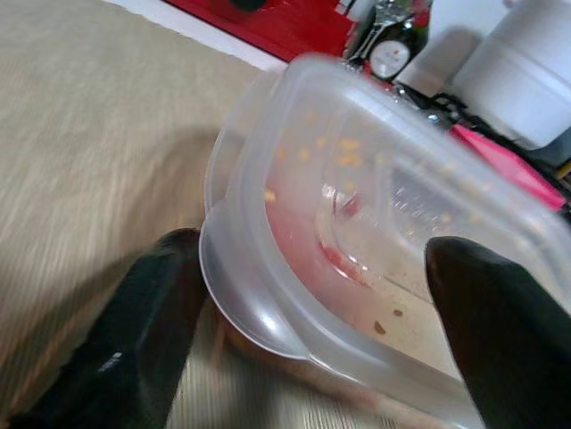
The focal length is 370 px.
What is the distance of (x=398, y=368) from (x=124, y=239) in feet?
0.341

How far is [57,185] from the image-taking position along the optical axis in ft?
0.454

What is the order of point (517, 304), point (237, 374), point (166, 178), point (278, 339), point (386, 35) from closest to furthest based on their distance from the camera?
point (517, 304)
point (278, 339)
point (237, 374)
point (166, 178)
point (386, 35)

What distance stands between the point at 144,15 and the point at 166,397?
0.324 metres

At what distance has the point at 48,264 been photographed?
11.6cm

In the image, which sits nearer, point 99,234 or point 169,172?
point 99,234

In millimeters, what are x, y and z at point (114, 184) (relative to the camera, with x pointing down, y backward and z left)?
(-13, -153, 72)

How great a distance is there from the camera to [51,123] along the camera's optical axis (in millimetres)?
159

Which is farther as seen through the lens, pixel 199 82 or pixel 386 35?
pixel 386 35

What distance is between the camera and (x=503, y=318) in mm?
69

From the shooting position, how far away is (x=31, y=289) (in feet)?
0.355

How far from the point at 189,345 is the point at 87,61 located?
0.635 feet

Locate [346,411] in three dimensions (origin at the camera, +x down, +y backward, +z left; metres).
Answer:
(0.070, -0.131, -0.021)

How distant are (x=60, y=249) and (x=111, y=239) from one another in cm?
1.7

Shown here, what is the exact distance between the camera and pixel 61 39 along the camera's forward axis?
21.2 cm

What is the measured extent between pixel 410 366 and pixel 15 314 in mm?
107

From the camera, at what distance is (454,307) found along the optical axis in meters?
0.087

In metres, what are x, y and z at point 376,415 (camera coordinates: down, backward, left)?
(0.074, -0.135, -0.033)

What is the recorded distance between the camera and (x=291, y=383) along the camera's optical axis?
0.418 ft

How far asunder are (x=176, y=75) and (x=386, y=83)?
1.288 feet

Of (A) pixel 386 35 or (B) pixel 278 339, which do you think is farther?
(A) pixel 386 35

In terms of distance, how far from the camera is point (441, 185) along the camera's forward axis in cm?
19.3

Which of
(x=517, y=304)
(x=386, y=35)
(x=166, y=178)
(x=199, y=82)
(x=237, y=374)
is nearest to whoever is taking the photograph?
(x=517, y=304)
